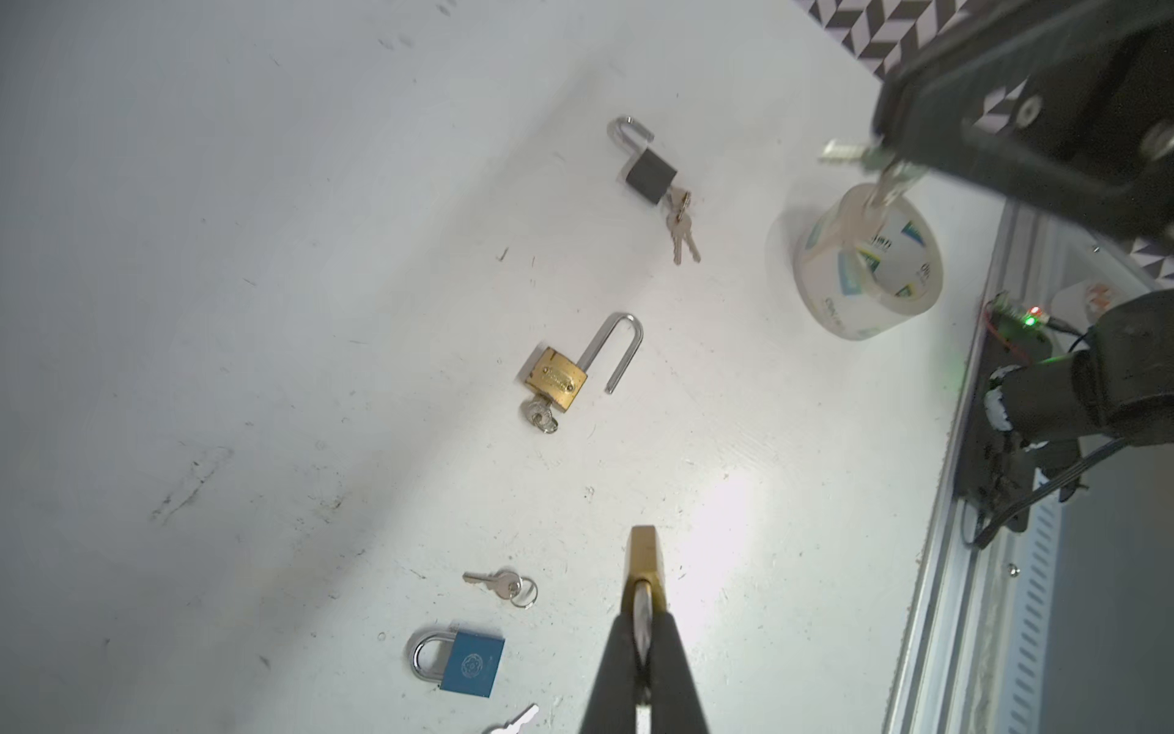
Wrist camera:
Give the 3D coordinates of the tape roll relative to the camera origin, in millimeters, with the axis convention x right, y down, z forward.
(165, -82, 293)
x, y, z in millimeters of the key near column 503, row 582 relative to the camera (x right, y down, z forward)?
(-71, 91, 221)
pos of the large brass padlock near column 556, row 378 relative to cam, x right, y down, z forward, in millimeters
(-46, -13, 246)
